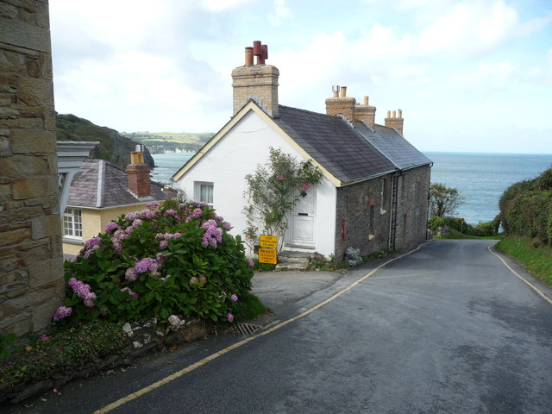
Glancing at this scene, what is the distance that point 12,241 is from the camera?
5.27 meters

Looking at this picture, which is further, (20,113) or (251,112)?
(251,112)

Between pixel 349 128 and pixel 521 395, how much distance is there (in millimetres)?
18915

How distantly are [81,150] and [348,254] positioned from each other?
1152 cm

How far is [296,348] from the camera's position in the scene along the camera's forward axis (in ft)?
23.6

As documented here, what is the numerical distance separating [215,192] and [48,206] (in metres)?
11.7

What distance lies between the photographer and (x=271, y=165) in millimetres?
15914

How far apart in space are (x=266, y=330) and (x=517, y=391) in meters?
4.05

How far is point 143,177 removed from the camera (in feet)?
68.0

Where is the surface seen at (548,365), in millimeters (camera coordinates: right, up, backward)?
(4498, -2616, -7184)

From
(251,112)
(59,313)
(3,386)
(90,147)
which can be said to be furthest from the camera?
(251,112)

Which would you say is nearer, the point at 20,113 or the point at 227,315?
the point at 20,113

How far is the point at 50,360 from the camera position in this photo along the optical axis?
518cm

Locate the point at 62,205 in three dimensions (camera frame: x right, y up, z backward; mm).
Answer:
(-3281, 20, -6680)

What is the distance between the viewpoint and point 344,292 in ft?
38.3

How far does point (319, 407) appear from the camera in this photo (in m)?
5.39

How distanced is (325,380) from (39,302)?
13.1 feet

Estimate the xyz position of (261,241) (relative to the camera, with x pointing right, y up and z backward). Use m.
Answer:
(-0.51, -1.24, -15.48)

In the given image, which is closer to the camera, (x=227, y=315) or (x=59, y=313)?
(x=59, y=313)

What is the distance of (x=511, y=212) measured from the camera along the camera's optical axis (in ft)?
89.3

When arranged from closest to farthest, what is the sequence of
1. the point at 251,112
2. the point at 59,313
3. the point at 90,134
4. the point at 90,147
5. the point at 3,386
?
1. the point at 3,386
2. the point at 59,313
3. the point at 90,147
4. the point at 251,112
5. the point at 90,134

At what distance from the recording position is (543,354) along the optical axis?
7711 millimetres

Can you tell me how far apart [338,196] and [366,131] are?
11.6 meters
